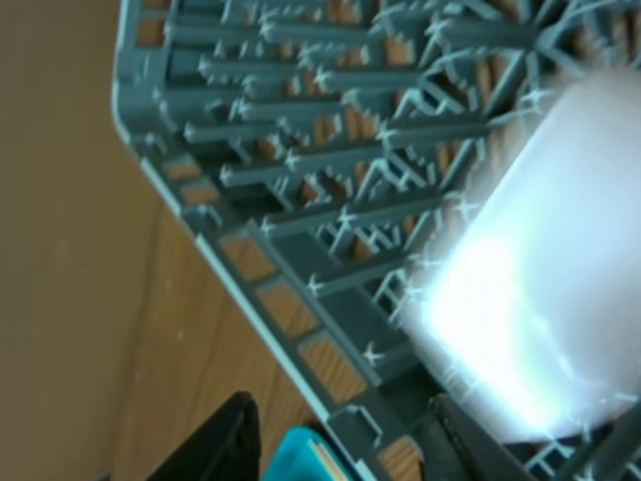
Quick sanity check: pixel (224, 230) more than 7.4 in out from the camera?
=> yes
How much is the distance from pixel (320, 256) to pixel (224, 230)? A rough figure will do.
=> In the real scene, pixel (320, 256) and pixel (224, 230) are separated by 3 in, point to point.
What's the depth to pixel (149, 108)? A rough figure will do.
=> Relative to the camera, pixel (149, 108) sits at a depth of 18 in.
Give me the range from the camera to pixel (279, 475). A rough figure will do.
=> Pixel (279, 475) is at a depth of 22 in.
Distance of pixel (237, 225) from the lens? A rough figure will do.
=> The camera sees pixel (237, 225) at a depth of 16 in.
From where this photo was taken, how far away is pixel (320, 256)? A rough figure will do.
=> Pixel (320, 256) sits 16 in from the camera.
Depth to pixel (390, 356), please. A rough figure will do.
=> Relative to the camera, pixel (390, 356) sits at a depth of 14 in.
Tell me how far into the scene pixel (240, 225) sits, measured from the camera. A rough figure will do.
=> Along the camera's viewing axis, pixel (240, 225) is 16 in out.
